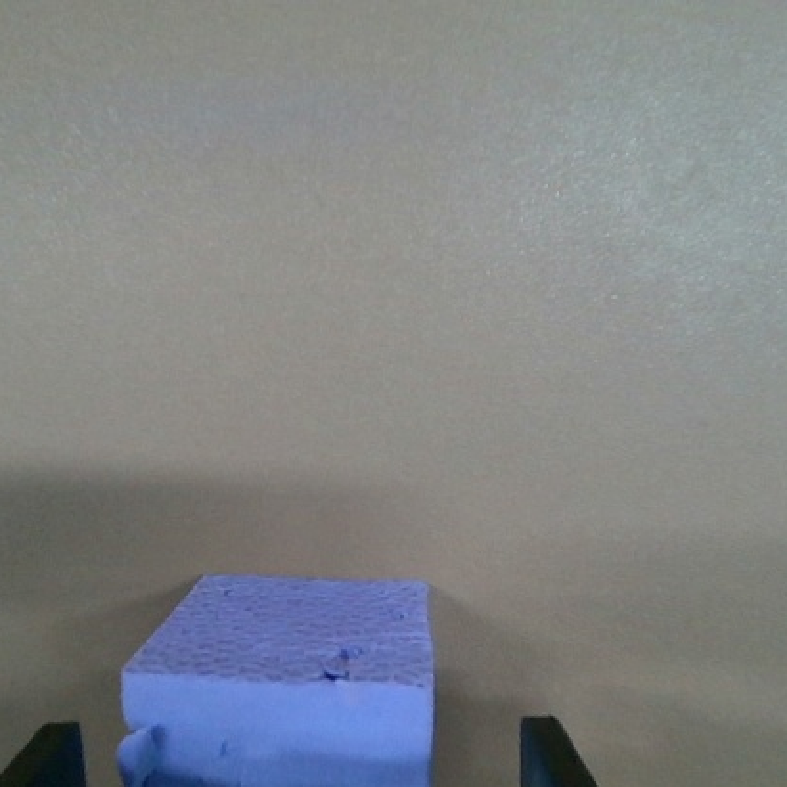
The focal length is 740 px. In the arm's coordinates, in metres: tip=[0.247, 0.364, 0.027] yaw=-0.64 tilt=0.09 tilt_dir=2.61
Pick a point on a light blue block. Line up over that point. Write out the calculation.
Light blue block: at (278, 699)
Going straight down, the gripper lands at: (304, 732)
Offset right in the image: about 0.001 m
Offset up in the image: about 0.023 m
Image right, in the arm's axes = (cos(yaw), sin(yaw)) = (cos(-0.64), sin(-0.64)) = (0.802, -0.597)
Image up, in the arm's axes = (-sin(yaw), cos(yaw)) = (0.597, 0.802)
Move = offset right * image right + offset up * image up = 0.001 * (0.802, -0.597) + 0.023 * (0.597, 0.802) = (0.015, 0.018) m
Target = tip + move = (0.247, 0.364) + (0.015, 0.018) = (0.262, 0.382) m
Length of the move = sqrt(0.015^2 + 0.018^2) = 0.023 m
Lined up to begin with (within 0.02 m)? 0.023 >= 0.02, so no
